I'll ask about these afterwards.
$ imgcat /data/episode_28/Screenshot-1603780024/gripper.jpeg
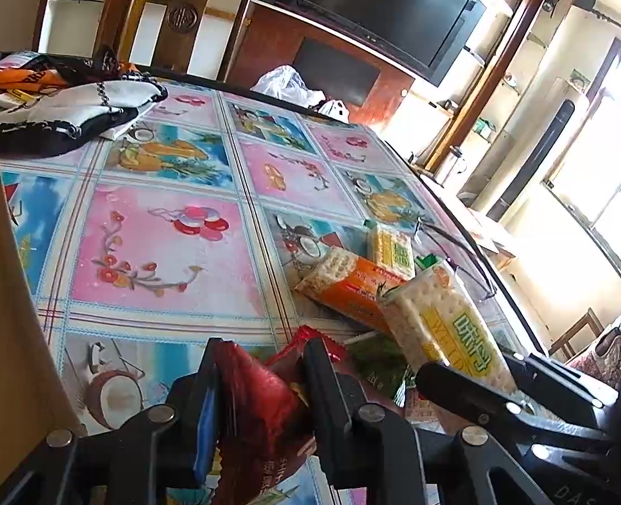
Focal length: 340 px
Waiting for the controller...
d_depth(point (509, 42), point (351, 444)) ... 171.2 cm.
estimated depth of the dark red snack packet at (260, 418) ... 8.6 cm.
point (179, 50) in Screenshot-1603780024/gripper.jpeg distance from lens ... 86.6 cm.
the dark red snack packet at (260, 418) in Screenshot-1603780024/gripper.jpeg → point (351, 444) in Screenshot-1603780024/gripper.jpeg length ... 2.8 cm.
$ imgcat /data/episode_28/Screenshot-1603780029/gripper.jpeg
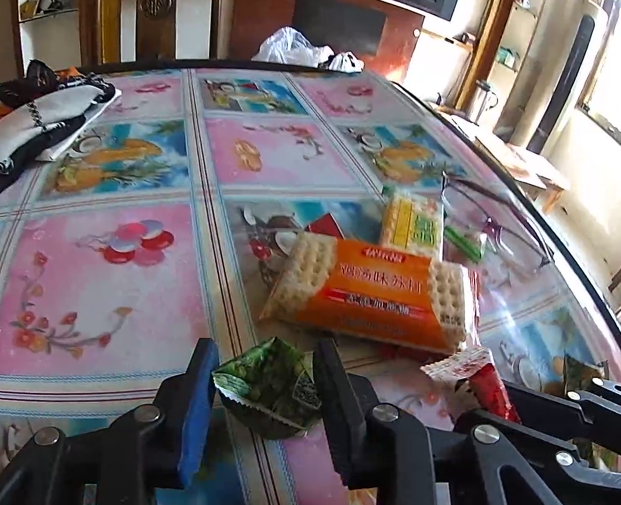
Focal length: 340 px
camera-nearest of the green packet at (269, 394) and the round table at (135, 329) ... The green packet.
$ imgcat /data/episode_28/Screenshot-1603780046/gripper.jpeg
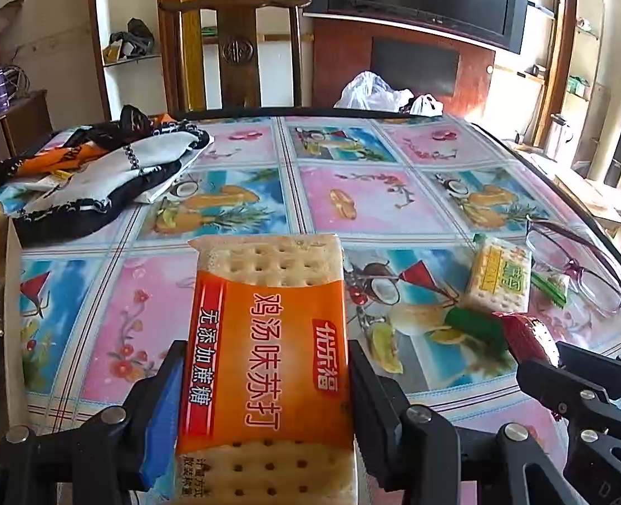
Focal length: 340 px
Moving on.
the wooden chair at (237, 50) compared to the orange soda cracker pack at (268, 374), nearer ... The orange soda cracker pack.
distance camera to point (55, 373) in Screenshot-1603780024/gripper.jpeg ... 9.9 cm.
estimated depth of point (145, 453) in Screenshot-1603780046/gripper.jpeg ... 6.1 cm.
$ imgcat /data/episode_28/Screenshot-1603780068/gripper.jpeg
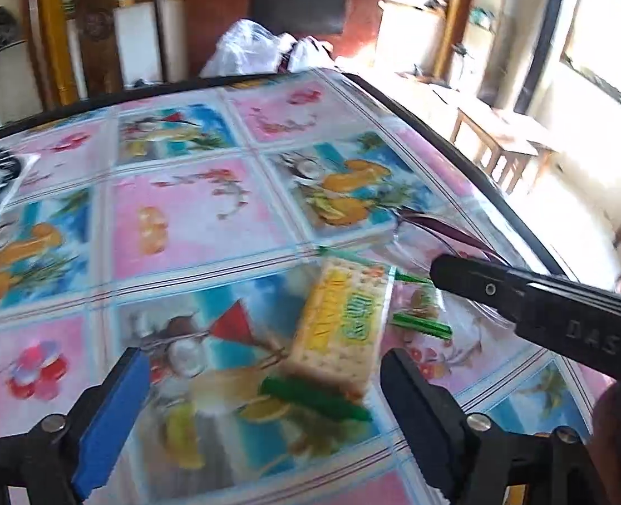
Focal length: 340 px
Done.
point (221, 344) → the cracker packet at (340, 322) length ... 7.1 cm.
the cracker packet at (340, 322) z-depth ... 19.2 cm.
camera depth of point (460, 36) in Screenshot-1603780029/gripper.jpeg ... 172.1 cm.
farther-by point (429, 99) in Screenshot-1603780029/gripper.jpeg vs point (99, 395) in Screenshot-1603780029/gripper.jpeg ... 186.8 cm.
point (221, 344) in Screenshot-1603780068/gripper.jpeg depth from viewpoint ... 19.2 cm.
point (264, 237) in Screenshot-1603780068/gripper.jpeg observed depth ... 25.5 cm.
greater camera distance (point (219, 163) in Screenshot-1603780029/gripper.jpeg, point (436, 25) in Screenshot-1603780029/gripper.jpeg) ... Point (436, 25) in Screenshot-1603780029/gripper.jpeg.
